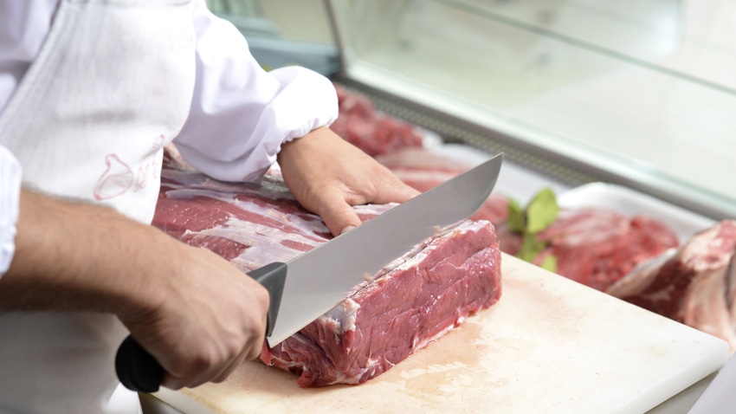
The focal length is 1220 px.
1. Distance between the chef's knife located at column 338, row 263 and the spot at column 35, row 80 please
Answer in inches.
Approximately 10.2 inches.
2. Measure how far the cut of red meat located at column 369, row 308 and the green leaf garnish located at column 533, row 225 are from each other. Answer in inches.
About 20.5 inches.
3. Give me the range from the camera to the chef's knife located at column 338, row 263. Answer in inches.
It's about 36.0 inches away.
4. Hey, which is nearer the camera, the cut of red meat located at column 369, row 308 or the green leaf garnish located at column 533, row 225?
It looks like the cut of red meat is nearer.
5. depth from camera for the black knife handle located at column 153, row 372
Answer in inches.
Roughly 30.8 inches from the viewpoint.
